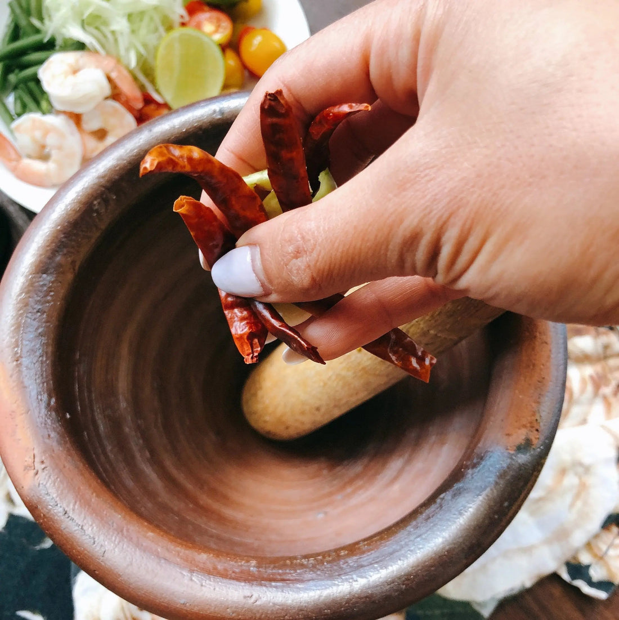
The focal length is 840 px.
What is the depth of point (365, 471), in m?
0.329
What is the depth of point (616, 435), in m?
0.393
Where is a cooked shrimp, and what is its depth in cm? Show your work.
Location: (86, 81)
Edge pixels: (37, 74), (138, 87)
Apparent size = √((138 - 37)² + (87 - 74)²) = 102 px
True size ≈ 5.8 cm
Depth = focal length · true size / apparent size = 840 · 5.8 / 102 = 47.8 cm
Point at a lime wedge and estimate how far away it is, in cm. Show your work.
Location: (188, 67)
Edge pixels: (184, 105), (191, 28)
Apparent size = √((191 - 184)² + (105 - 28)²) = 77 px
True size ≈ 4.6 cm
Depth = focal length · true size / apparent size = 840 · 4.6 / 77 = 50.2 cm
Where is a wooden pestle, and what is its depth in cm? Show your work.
Location: (346, 374)
Edge pixels: (247, 418), (498, 308)
Apparent size = √((498 - 247)² + (418 - 308)²) = 274 px
True size ≈ 11.0 cm
Depth = focal length · true size / apparent size = 840 · 11.0 / 274 = 33.7 cm
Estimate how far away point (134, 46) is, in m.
0.511
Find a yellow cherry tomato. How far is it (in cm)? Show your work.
Location: (260, 49)
Edge pixels: (246, 67), (274, 32)
Apparent size = √((274 - 246)² + (67 - 32)²) = 45 px
True size ≈ 2.6 cm
Depth = focal length · true size / apparent size = 840 · 2.6 / 45 = 48.5 cm
